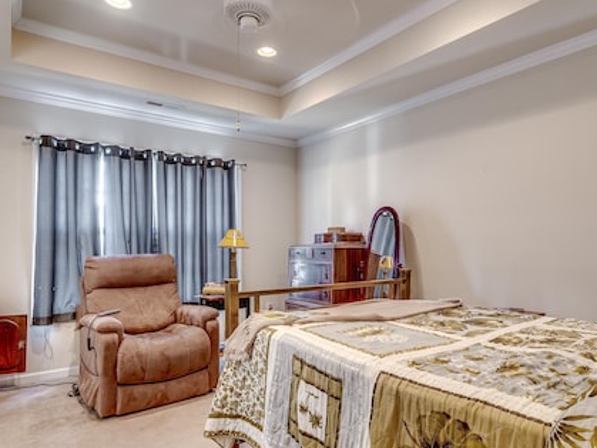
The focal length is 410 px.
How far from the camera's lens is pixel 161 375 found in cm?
295

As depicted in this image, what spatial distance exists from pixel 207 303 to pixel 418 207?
7.22 ft

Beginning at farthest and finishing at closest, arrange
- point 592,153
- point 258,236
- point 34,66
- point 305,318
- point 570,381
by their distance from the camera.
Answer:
1. point 258,236
2. point 34,66
3. point 592,153
4. point 305,318
5. point 570,381

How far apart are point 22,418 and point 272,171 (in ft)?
11.0

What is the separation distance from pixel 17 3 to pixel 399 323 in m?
3.01

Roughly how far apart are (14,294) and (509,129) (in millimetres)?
4211

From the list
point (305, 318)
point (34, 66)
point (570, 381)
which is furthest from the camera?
point (34, 66)

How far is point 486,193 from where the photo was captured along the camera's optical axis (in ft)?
10.5

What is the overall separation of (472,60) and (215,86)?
2253 mm

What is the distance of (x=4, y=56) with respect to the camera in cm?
297

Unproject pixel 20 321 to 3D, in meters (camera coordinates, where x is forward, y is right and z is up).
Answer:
(3.40, -2.23, -0.79)

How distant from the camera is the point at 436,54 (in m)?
2.83

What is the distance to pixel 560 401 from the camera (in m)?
0.98

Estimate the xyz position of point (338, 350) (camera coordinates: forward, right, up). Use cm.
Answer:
(152, 15, -47)

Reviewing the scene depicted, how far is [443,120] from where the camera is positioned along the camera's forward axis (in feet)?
11.6

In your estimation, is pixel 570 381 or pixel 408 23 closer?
pixel 570 381

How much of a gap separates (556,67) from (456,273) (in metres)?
1.66

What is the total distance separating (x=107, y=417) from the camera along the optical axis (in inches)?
111

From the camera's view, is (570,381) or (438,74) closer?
(570,381)

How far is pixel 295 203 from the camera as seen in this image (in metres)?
5.21

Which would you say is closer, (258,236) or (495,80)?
(495,80)

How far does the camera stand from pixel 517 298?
2945 millimetres

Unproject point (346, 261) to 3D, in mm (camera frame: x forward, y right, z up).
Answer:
(3892, 470, -362)
